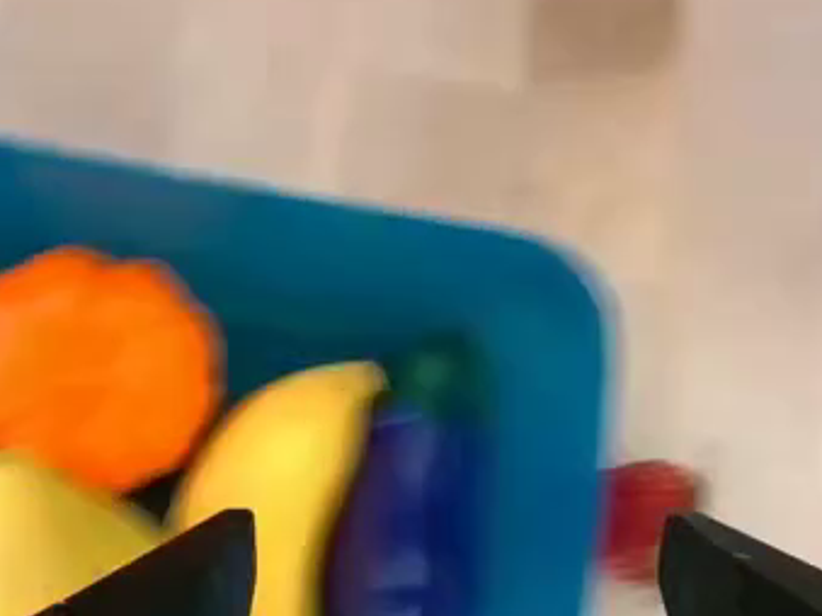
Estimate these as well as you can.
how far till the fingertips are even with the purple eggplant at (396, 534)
Around 5.1 centimeters
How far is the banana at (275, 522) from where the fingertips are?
Around 6.1 centimeters
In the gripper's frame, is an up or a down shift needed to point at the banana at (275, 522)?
Down
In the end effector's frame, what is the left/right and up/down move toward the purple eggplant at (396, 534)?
Left by 0.9 centimeters and down by 2.7 centimeters
